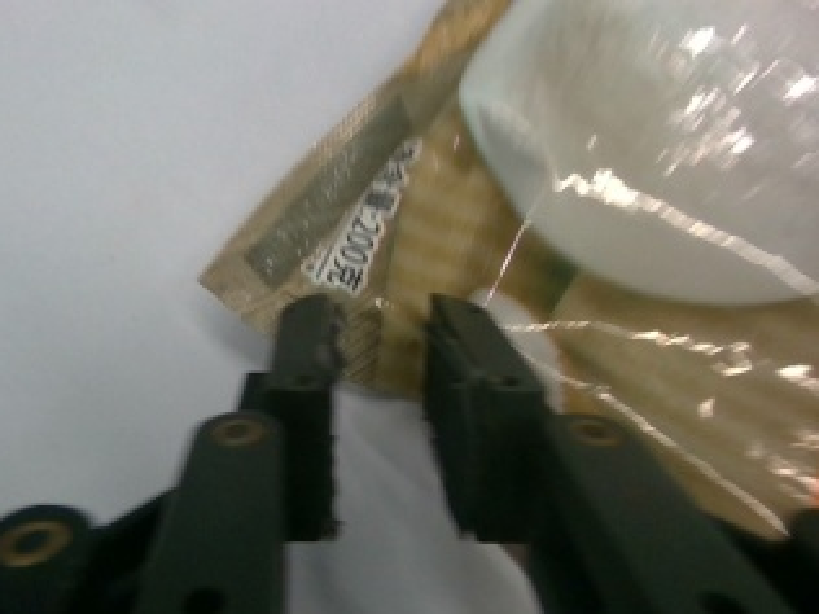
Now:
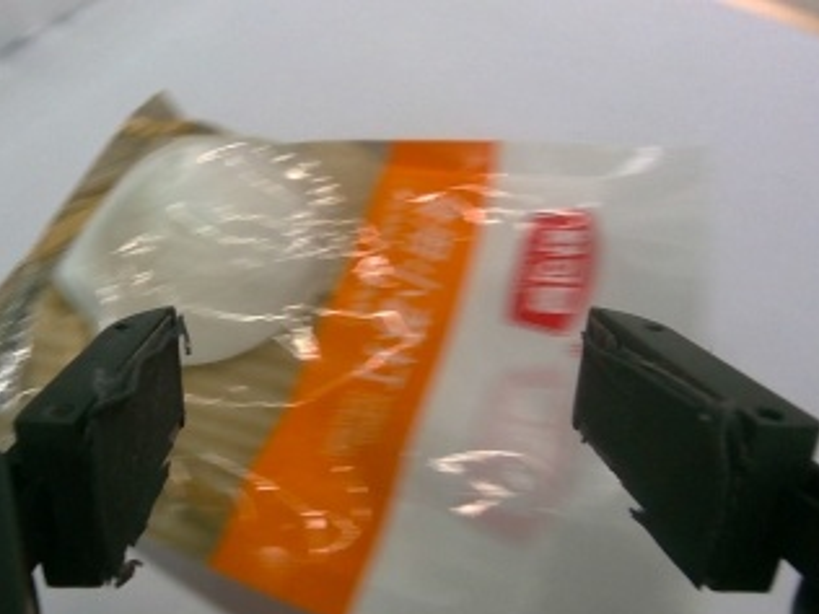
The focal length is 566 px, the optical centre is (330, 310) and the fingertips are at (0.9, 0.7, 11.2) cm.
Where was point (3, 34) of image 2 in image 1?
out of view
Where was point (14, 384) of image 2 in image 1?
[365, 259]
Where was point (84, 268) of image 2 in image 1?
[501, 103]
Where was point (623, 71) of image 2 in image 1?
out of view
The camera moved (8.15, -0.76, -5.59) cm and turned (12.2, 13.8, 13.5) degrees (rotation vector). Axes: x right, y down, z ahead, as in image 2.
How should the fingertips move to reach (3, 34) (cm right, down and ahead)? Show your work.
Same point in image 1: out of view, so can't triangulate
Estimated depth: about 25.2 cm
Right of the camera: about -14.7 cm
Down from the camera: about -12.4 cm
Offset = (right, down, depth) - fingertips = (-14.7, -12.4, 25.2) - (0.9, 0.7, 11.2) = (-15.6, -13.1, 14.0) cm
Between the fingers? no
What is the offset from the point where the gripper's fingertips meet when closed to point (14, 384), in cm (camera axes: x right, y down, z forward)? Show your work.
Same point in image 1: (365, 259)
Lens distortion: small
With the camera's turn undone = (365, 259) rotated by (-12.2, -13.8, -13.5) degrees = (229, 389)
Parallax in x = 229 - 14 = 215 px
Pixels from centre = 229 - 330 = -101 px
Depth = (focal length * move right - pixels from centre * move ahead) / parallax = (566 * 8.15 - (-101) * (-5.59)) / 215 = (4612.9 - 564.59) / 215 = 4048.31 / 215 = 18.8 cm
Right of the camera = (x - centre x) * depth / focal length = (14 - 330) * 18.8 / 566 = -10.5 cm
Down from the camera = (y - centre y) * depth / focal length = (384 - 310) * 18.8 / 566 = 2.5 cm
Offset = (right, down, depth) - fingertips = (-10.5, 2.5, 18.8) - (0.9, 0.7, 11.2) = (-11.4, 1.8, 7.6) cm
Between the fingers? no
